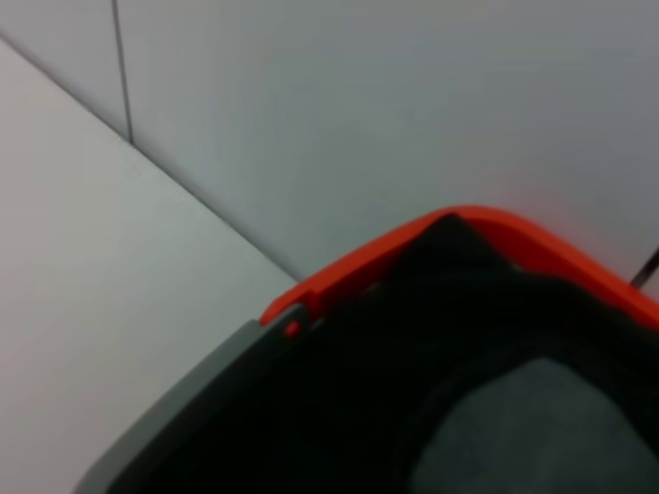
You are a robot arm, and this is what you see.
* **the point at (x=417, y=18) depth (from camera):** 35.1 centimeters
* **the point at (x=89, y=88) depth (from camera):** 62.3 centimeters
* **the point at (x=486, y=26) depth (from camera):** 32.8 centimeters
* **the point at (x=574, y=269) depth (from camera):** 35.7 centimeters
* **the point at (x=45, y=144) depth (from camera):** 61.4 centimeters
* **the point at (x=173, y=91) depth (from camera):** 53.3 centimeters
